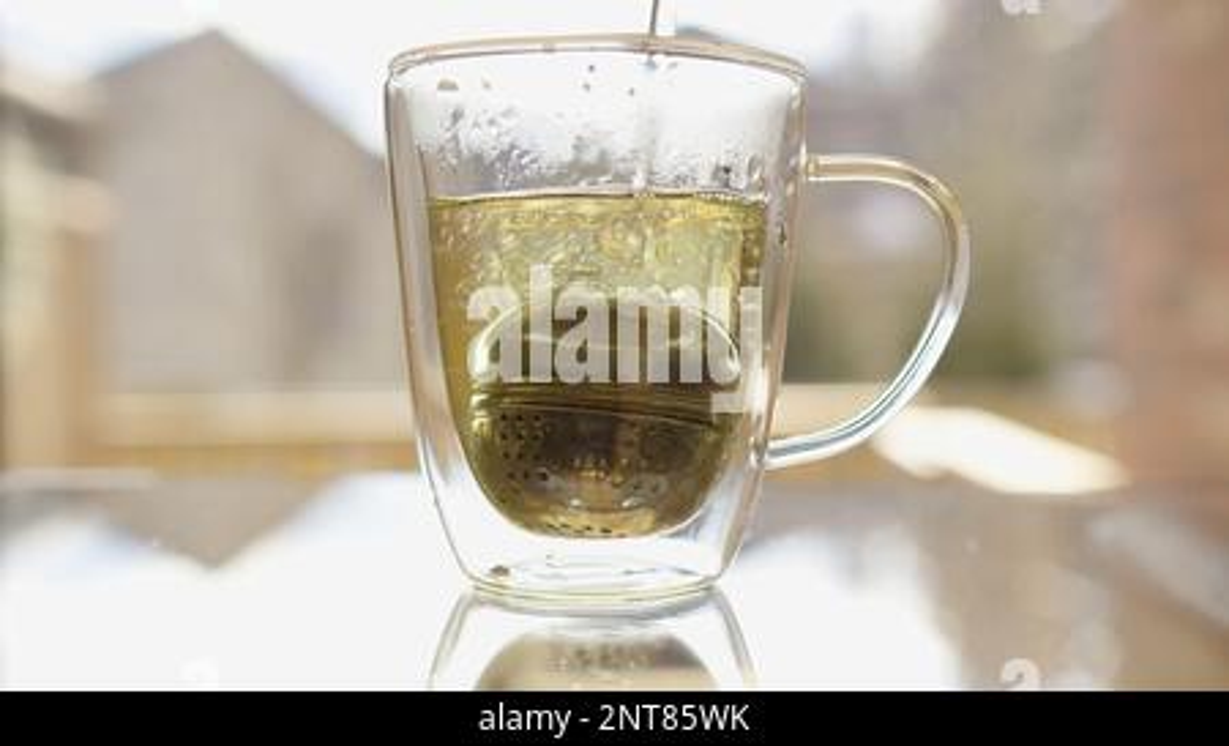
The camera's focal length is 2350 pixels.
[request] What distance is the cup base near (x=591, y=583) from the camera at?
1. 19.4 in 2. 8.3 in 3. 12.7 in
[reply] 1
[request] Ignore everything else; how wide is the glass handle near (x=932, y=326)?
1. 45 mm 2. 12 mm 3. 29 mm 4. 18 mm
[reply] 1
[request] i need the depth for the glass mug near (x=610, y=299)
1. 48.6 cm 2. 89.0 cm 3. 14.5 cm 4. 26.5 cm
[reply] 1
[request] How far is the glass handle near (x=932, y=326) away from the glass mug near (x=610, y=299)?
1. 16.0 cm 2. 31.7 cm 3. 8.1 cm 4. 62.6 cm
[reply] 3
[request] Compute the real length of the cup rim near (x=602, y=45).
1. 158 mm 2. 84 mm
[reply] 2
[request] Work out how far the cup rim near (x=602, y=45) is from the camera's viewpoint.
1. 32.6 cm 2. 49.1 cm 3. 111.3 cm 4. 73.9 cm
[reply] 2
